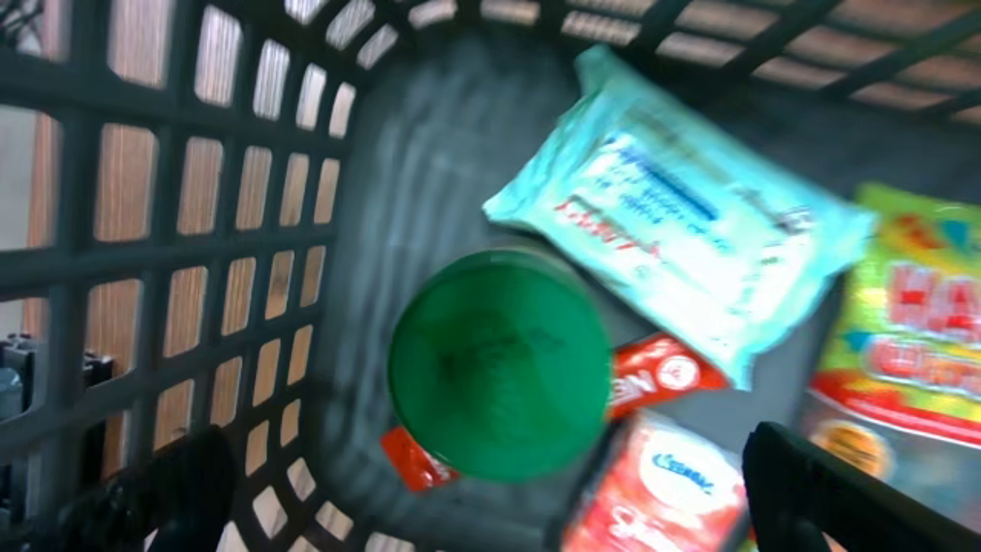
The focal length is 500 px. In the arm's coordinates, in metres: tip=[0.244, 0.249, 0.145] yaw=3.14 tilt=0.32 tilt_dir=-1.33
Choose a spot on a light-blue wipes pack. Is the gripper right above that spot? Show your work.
Light-blue wipes pack: pixel (682, 203)
Spot straight below the gripper: (501, 372)
Error right in the picture ≈ 0.063 m
Error up in the picture ≈ 0.048 m
Picture right, in the arm's axes = (cos(yaw), sin(yaw)) = (cos(3.14), sin(3.14)) = (-1.000, 0.002)
Picture up, in the arm's axes = (-sin(yaw), cos(yaw)) = (-0.002, -1.000)
Move = error right × picture right + error up × picture up = 0.063 × (-1.000, 0.002) + 0.048 × (-0.002, -1.000) = (-0.063, -0.048) m
Target = tip + move = (0.244, 0.249) + (-0.063, -0.048) = (0.181, 0.201) m
Distance to move = √((-0.063)² + (-0.048)²) = 0.079 m
Lined up (within 0.02 m)? 0.079 ≥ 0.02, so no
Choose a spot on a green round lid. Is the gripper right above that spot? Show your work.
Green round lid: pixel (494, 367)
Spot straight below the gripper: (501, 372)
Error right in the picture ≈ -0.002 m
Error up in the picture ≈ 0.001 m
Picture right, in the arm's axes = (cos(yaw), sin(yaw)) = (cos(3.14), sin(3.14)) = (-1.000, 0.002)
Picture up, in the arm's axes = (-sin(yaw), cos(yaw)) = (-0.002, -1.000)
Move = error right × picture right + error up × picture up = -0.002 × (-1.000, 0.002) + 0.001 × (-0.002, -1.000) = (0.002, -0.001) m
Target = tip + move = (0.244, 0.249) + (0.002, -0.001) = (0.246, 0.248) m
Distance to move = √(0.002² + (-0.001)²) = 0.002 m
Lined up (within 0.02 m)? 0.002 < 0.02, so yes
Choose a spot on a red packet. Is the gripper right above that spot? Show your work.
Red packet: pixel (675, 483)
Spot straight below the gripper: (501, 372)
Error right in the picture ≈ 0.069 m
Error up in the picture ≈ -0.067 m
Picture right, in the arm's axes = (cos(yaw), sin(yaw)) = (cos(3.14), sin(3.14)) = (-1.000, 0.002)
Picture up, in the arm's axes = (-sin(yaw), cos(yaw)) = (-0.002, -1.000)
Move = error right × picture right + error up × picture up = 0.069 × (-1.000, 0.002) + (-0.067) × (-0.002, -1.000) = (-0.069, 0.067) m
Target = tip + move = (0.244, 0.249) + (-0.069, 0.067) = (0.175, 0.316) m
Distance to move = √((-0.069)² + 0.067²) = 0.096 m
Lined up (within 0.02 m)? 0.096 ≥ 0.02, so no
